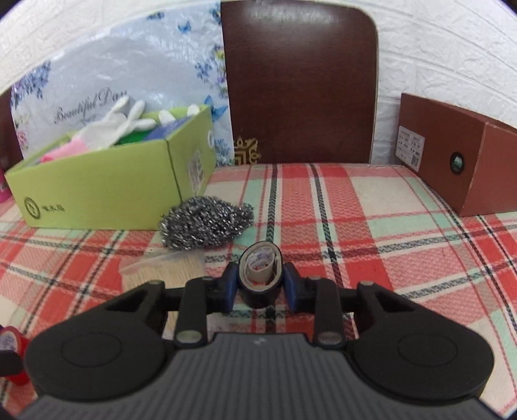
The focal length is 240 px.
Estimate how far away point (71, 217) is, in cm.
21.4
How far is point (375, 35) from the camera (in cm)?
24.0
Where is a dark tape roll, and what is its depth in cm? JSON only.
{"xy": [260, 279], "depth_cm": 12.8}
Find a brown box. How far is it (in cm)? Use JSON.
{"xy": [458, 161], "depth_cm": 19.2}
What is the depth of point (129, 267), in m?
0.18
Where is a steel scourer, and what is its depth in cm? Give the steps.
Location: (205, 226)
Endpoints: (159, 225), (254, 218)
Span in pixels = √((254 - 159)² + (225 - 218)²) = 95 px
Real span ≈ 7.8 cm
Distance from the camera = focal length × real span / span in pixels = 240 × 7.8 / 95 = 19.7 cm
